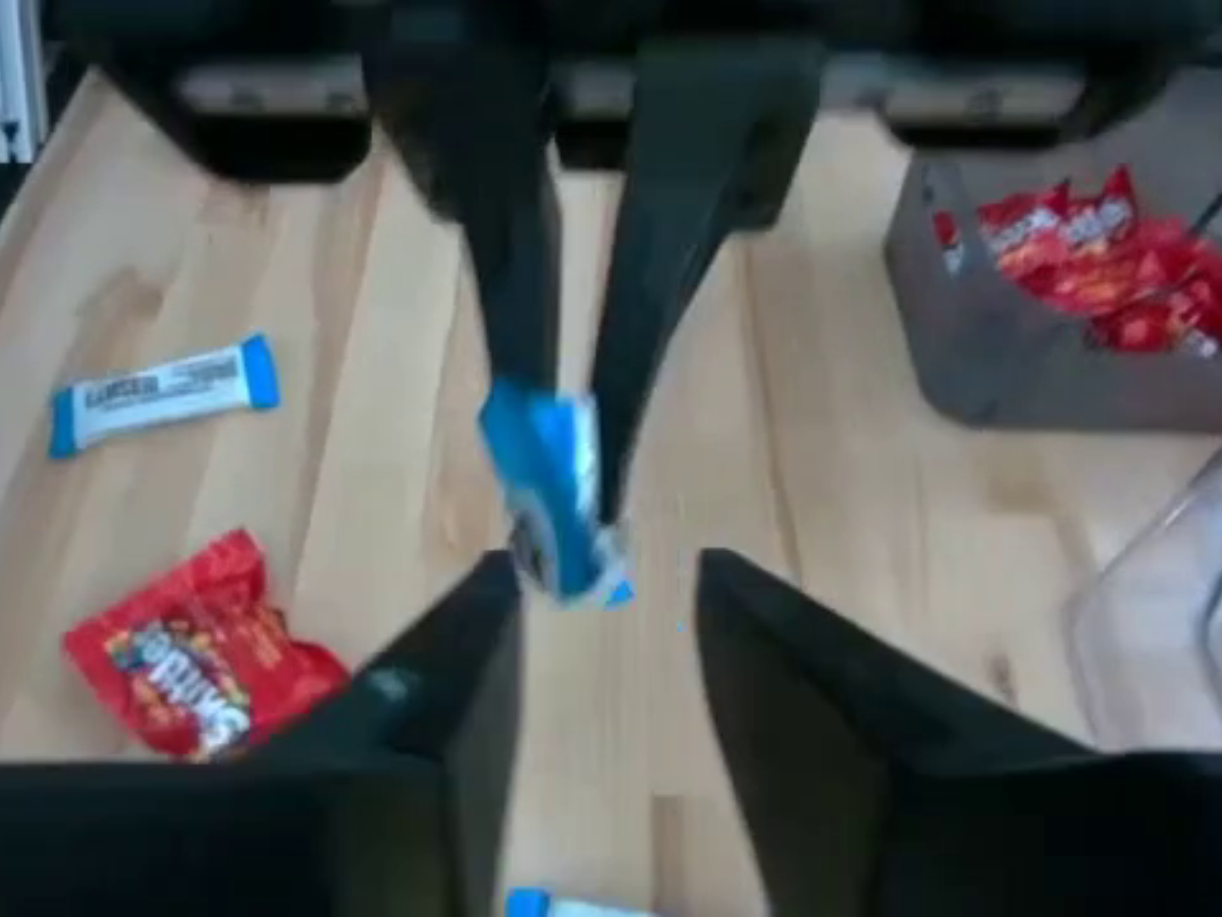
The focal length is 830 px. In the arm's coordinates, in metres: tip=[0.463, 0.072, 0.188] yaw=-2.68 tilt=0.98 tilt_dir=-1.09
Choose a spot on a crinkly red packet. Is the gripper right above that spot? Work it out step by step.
Crinkly red packet: at (189, 661)
Going straight down, the gripper lands at: (599, 859)
Gap right in the image ≈ -0.137 m
Gap up in the image ≈ 0.056 m
Image right, in the arm's axes = (cos(yaw), sin(yaw)) = (cos(-2.68), sin(-2.68)) = (-0.895, -0.445)
Image up, in the arm's axes = (-sin(yaw), cos(yaw)) = (0.445, -0.895)
Move = gap right · image right + gap up · image up = -0.137 · (-0.895, -0.445) + 0.056 · (0.445, -0.895) = (0.148, 0.011) m
Goal = tip + move = (0.463, 0.072) + (0.148, 0.011) = (0.611, 0.083) m
Distance to move = √(0.148² + 0.011²) = 0.148 m
Lined up (within 0.02 m)? 0.148 ≥ 0.02, so no
